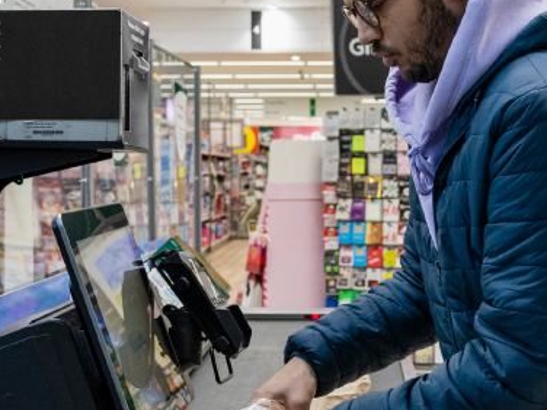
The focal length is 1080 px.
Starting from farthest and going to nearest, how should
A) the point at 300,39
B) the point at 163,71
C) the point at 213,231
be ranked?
1. the point at 213,231
2. the point at 300,39
3. the point at 163,71

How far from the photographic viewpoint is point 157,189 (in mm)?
6179

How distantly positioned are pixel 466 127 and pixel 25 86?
0.67 m

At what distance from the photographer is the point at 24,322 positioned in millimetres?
1405

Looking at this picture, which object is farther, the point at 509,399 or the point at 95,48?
the point at 95,48

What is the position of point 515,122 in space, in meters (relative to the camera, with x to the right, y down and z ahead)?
(0.27, -0.09, 1.21)

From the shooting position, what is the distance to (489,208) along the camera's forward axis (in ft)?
4.04

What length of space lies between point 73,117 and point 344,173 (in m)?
6.45

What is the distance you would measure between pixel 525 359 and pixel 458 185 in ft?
0.77

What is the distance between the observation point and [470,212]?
1.27 meters

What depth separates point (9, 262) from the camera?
3323 millimetres

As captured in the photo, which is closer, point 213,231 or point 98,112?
point 98,112

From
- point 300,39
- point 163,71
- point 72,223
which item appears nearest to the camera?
point 72,223

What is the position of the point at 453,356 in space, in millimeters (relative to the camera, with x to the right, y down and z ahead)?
(210, 178, 1262)

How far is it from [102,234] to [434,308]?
1.58ft

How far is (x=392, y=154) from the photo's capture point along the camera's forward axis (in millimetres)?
8015

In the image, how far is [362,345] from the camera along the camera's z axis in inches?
63.0

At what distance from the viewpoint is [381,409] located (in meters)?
1.24

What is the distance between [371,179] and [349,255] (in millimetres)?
575

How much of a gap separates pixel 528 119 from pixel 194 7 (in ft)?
51.4

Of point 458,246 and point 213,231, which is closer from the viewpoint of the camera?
point 458,246

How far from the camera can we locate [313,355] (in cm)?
155

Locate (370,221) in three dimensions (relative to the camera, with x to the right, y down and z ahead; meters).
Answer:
(0.70, 0.12, 7.92)
